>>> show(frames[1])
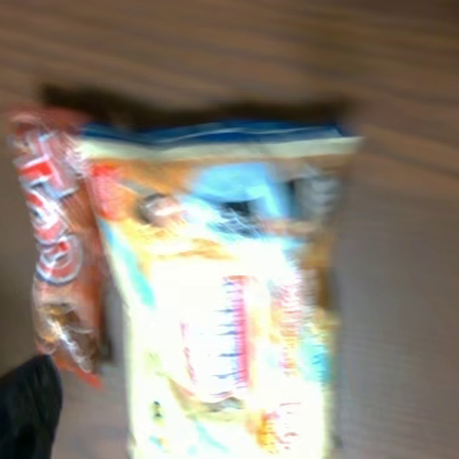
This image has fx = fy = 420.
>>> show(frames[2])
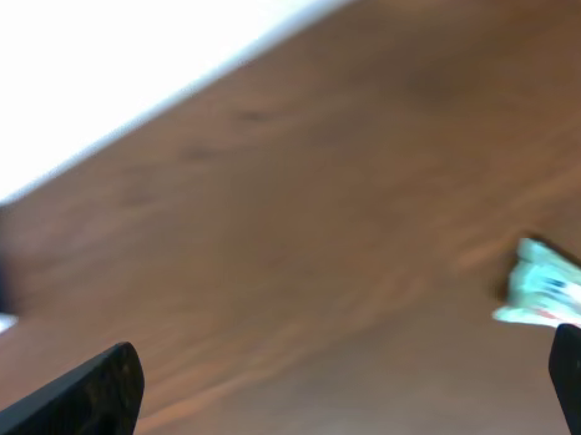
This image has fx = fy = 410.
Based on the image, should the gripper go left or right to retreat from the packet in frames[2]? left
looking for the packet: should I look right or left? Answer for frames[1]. left
